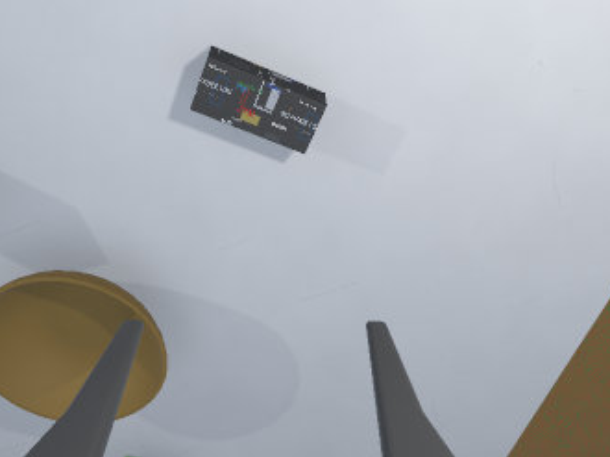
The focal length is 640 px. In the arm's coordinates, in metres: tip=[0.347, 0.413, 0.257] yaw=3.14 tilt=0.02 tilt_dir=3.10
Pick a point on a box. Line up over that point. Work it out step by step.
Box: pixel (257, 100)
Spot straight below the gripper: (269, 87)
Offset right in the image ≈ -0.007 m
Offset up in the image ≈ -0.008 m
Image right, in the arm's axes = (cos(yaw), sin(yaw)) = (cos(3.14), sin(3.14)) = (-1.000, 0.002)
Image up, in the arm's axes = (-sin(yaw), cos(yaw)) = (-0.002, -1.000)
Move = offset right × image right + offset up × image up = -0.007 × (-1.000, 0.002) + (-0.008) × (-0.002, -1.000) = (0.007, 0.008) m
Target = tip + move = (0.347, 0.413) + (0.007, 0.008) = (0.354, 0.421) m
Distance to move = √(0.007² + 0.008²) = 0.011 m
Already lined up (within 0.02 m)? 0.011 < 0.02, so yes
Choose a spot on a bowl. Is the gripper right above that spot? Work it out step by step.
Bowl: pixel (60, 341)
Spot straight below the gripper: (269, 87)
Offset right in the image ≈ -0.170 m
Offset up in the image ≈ -0.206 m
Image right, in the arm's axes = (cos(yaw), sin(yaw)) = (cos(3.14), sin(3.14)) = (-1.000, 0.002)
Image up, in the arm's axes = (-sin(yaw), cos(yaw)) = (-0.002, -1.000)
Move = offset right × image right + offset up × image up = -0.170 × (-1.000, 0.002) + (-0.206) × (-0.002, -1.000) = (0.170, 0.206) m
Target = tip + move = (0.347, 0.413) + (0.170, 0.206) = (0.517, 0.619) m
Distance to move = √(0.170² + 0.206²) = 0.267 m
Lined up (within 0.02 m)? 0.267 ≥ 0.02, so no
